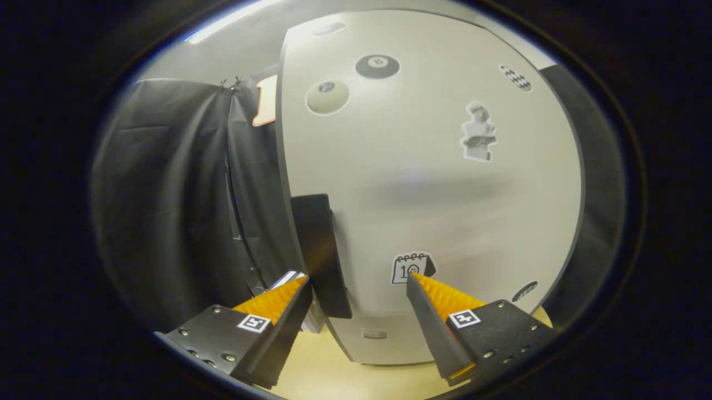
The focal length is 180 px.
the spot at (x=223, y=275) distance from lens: 42 cm
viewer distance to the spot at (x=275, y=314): 7 cm
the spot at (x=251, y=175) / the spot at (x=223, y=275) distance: 38 cm
